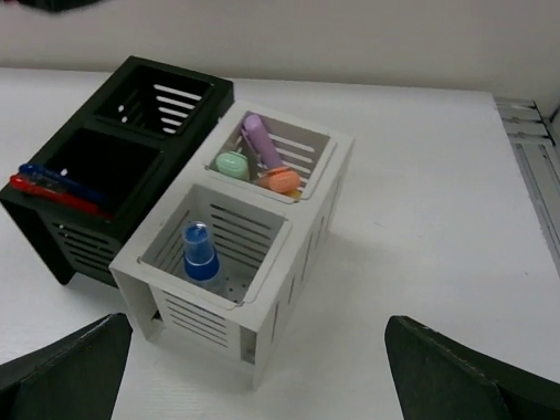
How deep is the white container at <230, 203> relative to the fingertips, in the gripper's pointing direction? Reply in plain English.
Looks like 15.5 cm.
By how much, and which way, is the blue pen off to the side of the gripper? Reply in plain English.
Just about 16.3 cm to the left.
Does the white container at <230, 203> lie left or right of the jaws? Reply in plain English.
From what I can see, left.
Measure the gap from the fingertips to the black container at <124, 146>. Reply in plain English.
Close to 24.6 cm.
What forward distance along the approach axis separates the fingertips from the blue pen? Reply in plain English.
Approximately 17.3 cm.
